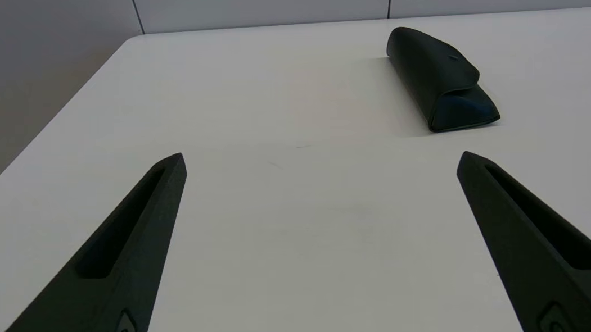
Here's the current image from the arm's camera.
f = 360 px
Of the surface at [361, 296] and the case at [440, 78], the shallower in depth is the surface at [361, 296].
